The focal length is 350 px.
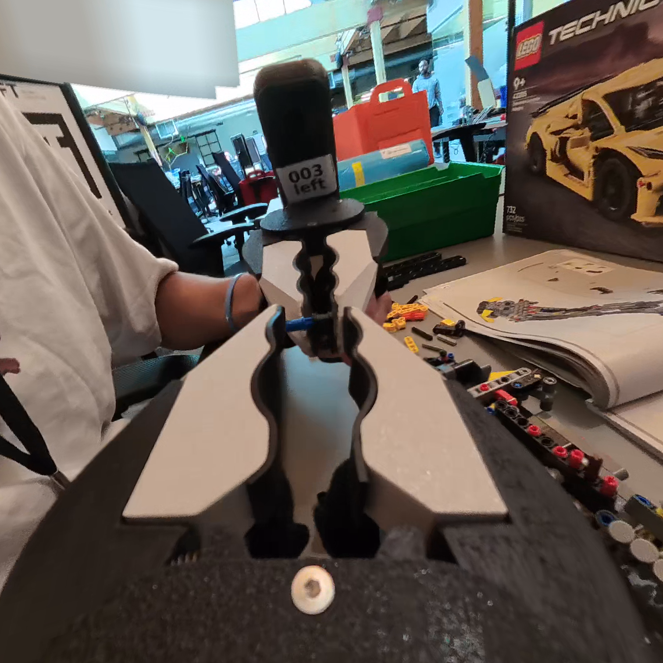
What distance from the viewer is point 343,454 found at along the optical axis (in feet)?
0.84

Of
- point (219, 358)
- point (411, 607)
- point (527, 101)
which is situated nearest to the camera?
point (411, 607)

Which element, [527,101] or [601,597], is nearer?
[601,597]

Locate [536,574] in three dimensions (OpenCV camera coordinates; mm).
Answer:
(31, 38, 54)

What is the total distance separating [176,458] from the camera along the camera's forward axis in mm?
71

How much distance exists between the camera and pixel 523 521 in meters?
0.06

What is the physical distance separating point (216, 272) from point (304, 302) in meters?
1.23

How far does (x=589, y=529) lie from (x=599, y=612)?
0.01m

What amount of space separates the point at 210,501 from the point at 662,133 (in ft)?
1.66

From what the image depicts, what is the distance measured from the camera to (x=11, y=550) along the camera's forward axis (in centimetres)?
18.1

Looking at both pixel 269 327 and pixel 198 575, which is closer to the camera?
pixel 198 575

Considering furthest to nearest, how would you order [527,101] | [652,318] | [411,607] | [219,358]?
[527,101] > [652,318] > [219,358] > [411,607]

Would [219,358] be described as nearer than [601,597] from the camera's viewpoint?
No

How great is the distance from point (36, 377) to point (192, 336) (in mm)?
196

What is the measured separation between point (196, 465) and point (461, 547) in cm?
5.1

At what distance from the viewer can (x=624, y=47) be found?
0.37m

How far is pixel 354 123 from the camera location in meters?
1.38

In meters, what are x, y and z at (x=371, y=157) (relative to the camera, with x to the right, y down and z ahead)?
(0.131, -0.600, 1.261)

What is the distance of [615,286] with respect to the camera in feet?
1.21

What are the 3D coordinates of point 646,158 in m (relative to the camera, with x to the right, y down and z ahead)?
(0.319, -0.175, 0.382)

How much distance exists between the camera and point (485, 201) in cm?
56.7

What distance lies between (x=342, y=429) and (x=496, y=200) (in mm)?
472

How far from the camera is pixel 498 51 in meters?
4.99
